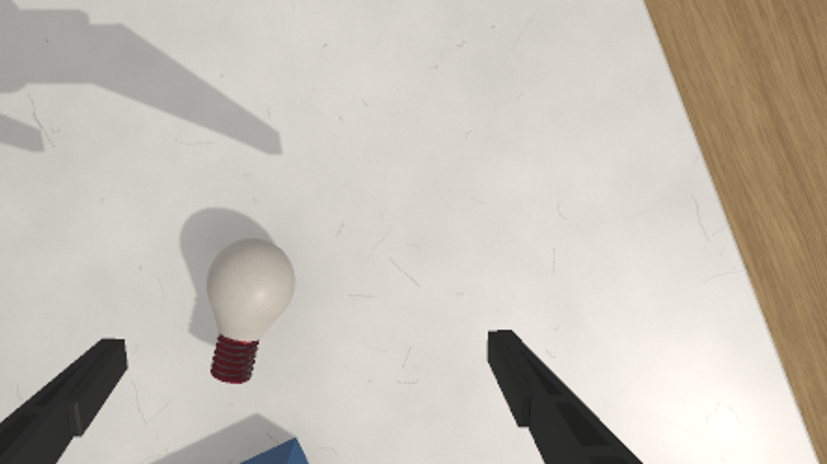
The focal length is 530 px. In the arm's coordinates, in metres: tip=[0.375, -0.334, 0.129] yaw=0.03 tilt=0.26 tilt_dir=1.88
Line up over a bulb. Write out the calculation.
Bulb: pixel (246, 302)
Spot straight below the gripper: (341, 274)
Error right in the image ≈ -0.031 m
Error up in the image ≈ -0.004 m
Image right, in the arm's axes = (cos(yaw), sin(yaw)) = (cos(0.03), sin(0.03)) = (1.000, 0.030)
Image up, in the arm's axes = (-sin(yaw), cos(yaw)) = (-0.030, 1.000)
Move = error right × image right + error up × image up = -0.031 × (1.000, 0.030) + (-0.004) × (-0.030, 1.000) = (-0.031, -0.005) m
Goal = tip + move = (0.375, -0.334) + (-0.031, -0.005) = (0.344, -0.339) m
Length of the move = √((-0.031)² + (-0.005)²) = 0.031 m
Lined up already (within 0.02 m)? 0.031 ≥ 0.02, so no
